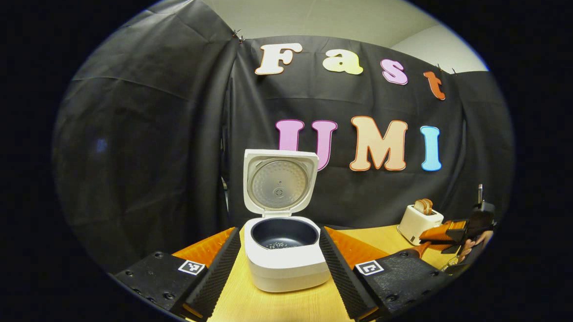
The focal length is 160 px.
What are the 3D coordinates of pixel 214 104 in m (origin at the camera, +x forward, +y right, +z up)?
(0.654, -0.345, 0.308)

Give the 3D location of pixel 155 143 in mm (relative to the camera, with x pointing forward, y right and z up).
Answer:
(330, -373, 57)

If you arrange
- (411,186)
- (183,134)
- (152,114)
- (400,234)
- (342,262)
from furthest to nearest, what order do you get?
1. (411,186)
2. (400,234)
3. (183,134)
4. (152,114)
5. (342,262)

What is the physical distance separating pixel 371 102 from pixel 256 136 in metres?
0.644

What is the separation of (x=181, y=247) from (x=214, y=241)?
51.4 centimetres

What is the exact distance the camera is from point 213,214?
2.182 ft

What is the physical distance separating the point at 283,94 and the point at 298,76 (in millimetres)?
152

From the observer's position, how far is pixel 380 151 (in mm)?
671

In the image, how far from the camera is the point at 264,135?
0.825 m

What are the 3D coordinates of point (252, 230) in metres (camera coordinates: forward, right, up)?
(0.407, -0.096, -0.229)

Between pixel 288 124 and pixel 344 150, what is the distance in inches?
12.42

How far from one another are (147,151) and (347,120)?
804mm

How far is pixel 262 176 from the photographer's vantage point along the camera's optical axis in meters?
0.475

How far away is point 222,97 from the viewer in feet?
2.298

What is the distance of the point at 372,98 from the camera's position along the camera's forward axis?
0.657 meters

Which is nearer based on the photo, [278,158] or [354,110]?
[278,158]

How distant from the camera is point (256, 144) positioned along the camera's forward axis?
82.4 centimetres

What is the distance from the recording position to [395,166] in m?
0.667

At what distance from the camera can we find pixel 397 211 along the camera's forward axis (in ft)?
2.243

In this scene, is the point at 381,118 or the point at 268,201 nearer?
the point at 268,201

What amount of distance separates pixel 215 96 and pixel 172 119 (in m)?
0.336

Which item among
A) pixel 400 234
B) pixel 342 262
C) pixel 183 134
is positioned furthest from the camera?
pixel 400 234

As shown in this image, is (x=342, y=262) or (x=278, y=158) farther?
(x=278, y=158)
